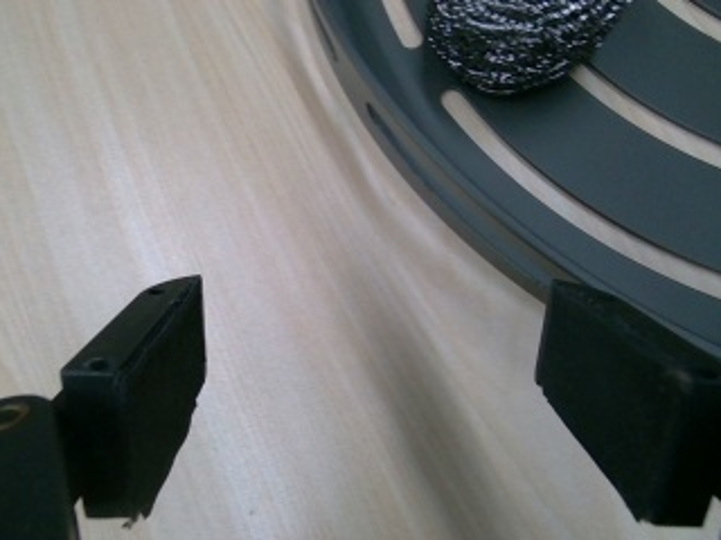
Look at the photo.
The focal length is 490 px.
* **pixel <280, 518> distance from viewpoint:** 6.2 in
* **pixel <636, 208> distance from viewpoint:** 6.5 in
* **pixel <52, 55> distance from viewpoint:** 7.6 in
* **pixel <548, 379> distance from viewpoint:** 3.8 in
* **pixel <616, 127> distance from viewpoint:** 6.7 in
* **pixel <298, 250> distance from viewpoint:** 6.8 in
